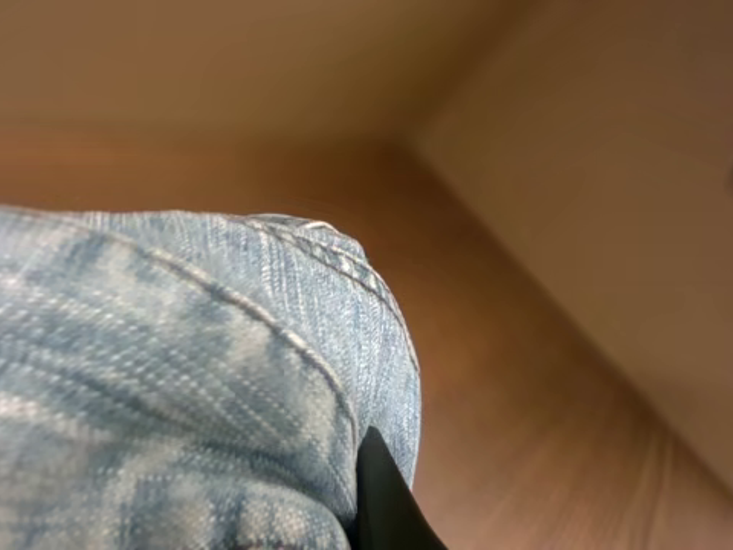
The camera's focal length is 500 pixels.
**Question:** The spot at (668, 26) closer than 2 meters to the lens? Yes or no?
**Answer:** Yes.

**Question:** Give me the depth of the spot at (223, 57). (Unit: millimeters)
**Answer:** Depth: 497 millimeters.

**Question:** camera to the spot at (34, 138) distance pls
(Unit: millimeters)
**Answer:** About 431 millimeters from the camera.

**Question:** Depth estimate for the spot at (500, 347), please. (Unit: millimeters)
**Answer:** Roughly 647 millimeters from the viewpoint.

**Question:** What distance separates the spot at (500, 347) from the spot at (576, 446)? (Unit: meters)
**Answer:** That's roughly 0.143 meters.

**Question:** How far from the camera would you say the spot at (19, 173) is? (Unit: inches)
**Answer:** I'd say 15.6 inches.

